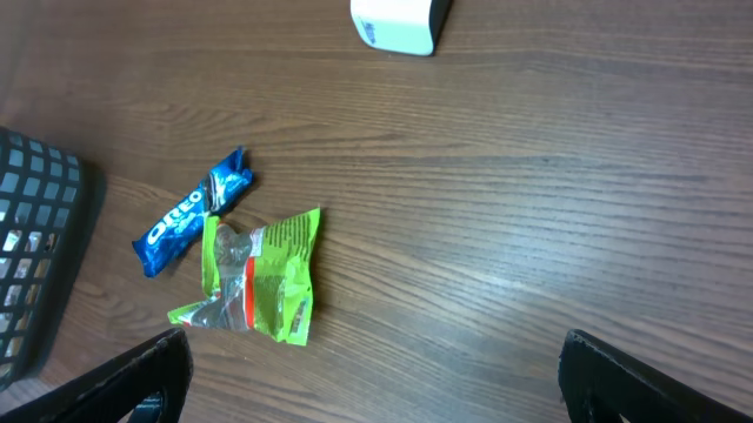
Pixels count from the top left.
**Is the horizontal gap from the green packet at 254,262 to the left edge bigger than half the image width?**
no

**If the image were mirrored left to right before planning, on which side, left or right, would the green packet at 254,262 appear?**
right

**To keep the blue Oreo packet at 166,240 in view, which half of the photo should you cover, the right or left?**
right

